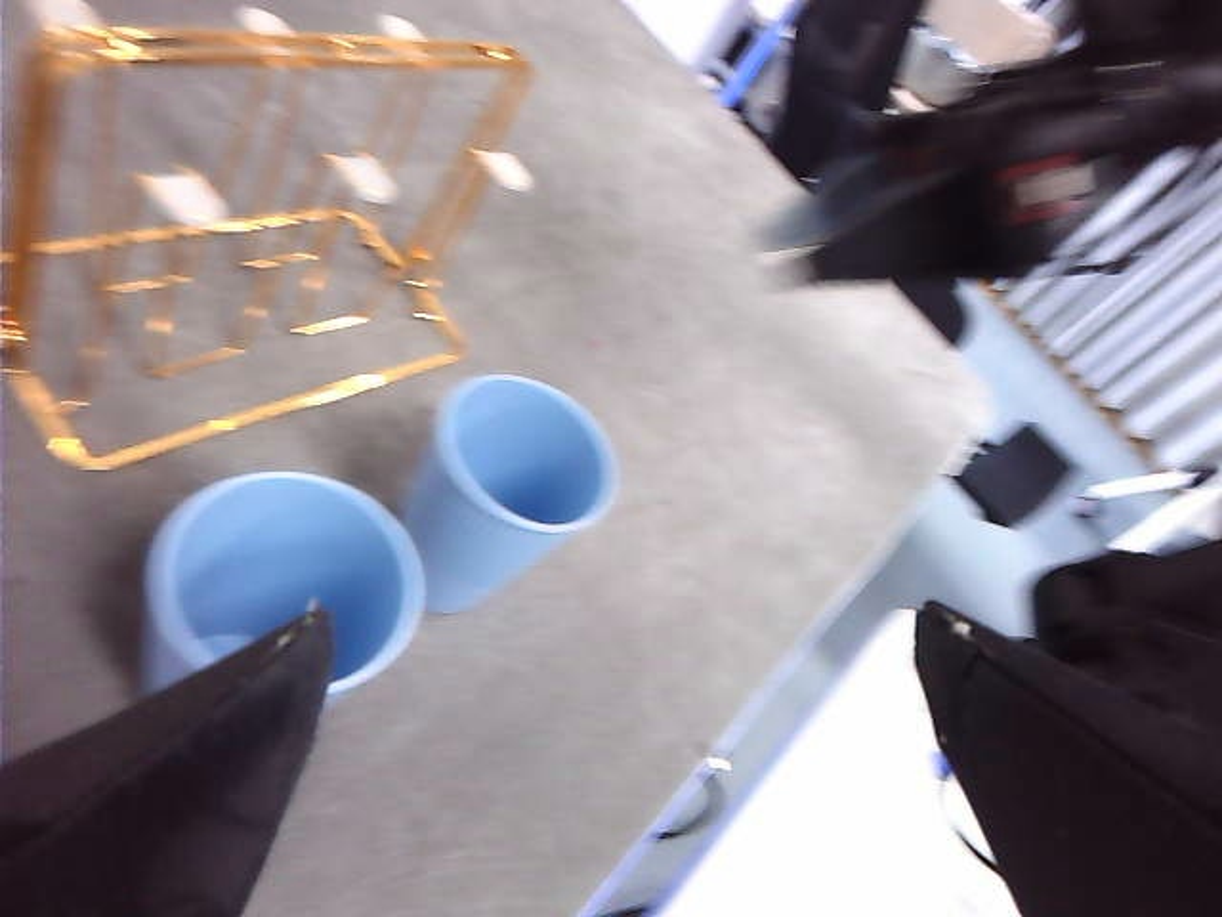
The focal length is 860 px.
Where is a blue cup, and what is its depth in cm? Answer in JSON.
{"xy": [516, 476], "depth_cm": 43.6}
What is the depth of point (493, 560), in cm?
38.5
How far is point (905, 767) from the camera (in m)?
0.543
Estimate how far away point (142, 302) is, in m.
0.452
